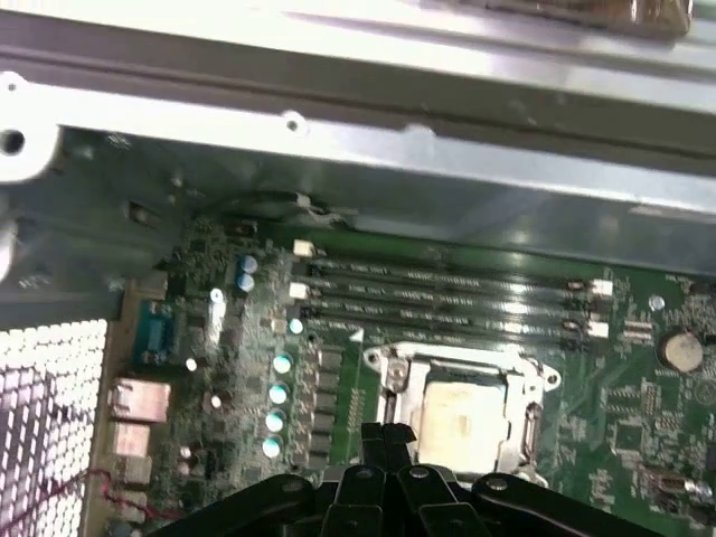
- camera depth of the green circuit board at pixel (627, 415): 231 millimetres.
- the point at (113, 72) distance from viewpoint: 79 millimetres.
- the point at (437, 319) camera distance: 227 millimetres.
